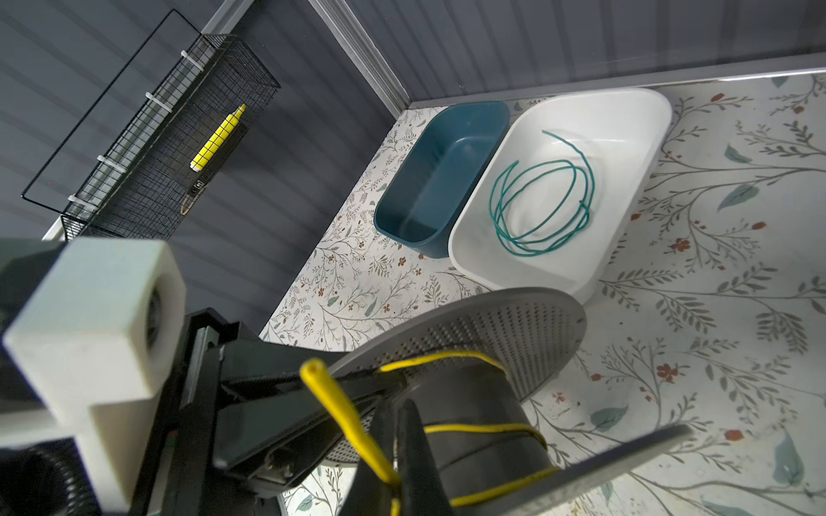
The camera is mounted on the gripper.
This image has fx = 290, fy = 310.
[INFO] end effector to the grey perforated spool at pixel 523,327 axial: 57 millimetres.
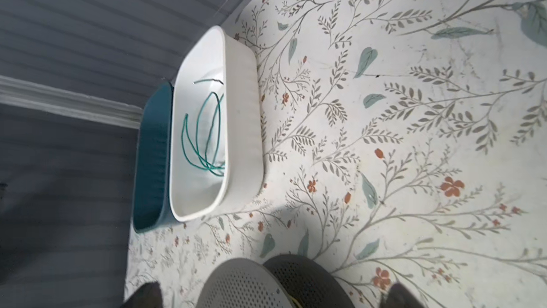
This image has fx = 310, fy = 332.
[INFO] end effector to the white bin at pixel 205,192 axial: 321 millimetres.
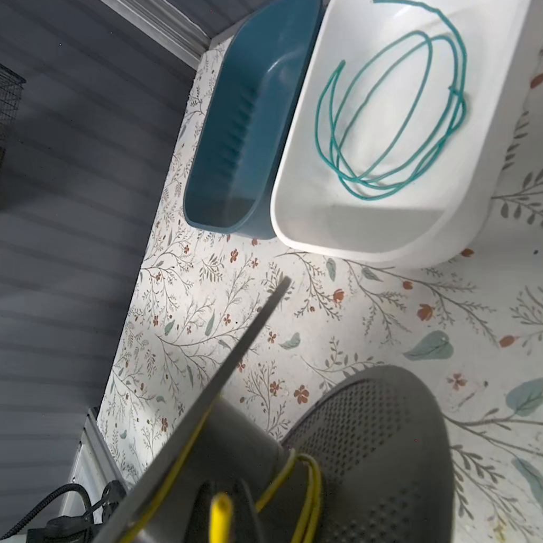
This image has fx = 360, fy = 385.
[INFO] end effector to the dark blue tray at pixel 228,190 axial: 435 millimetres.
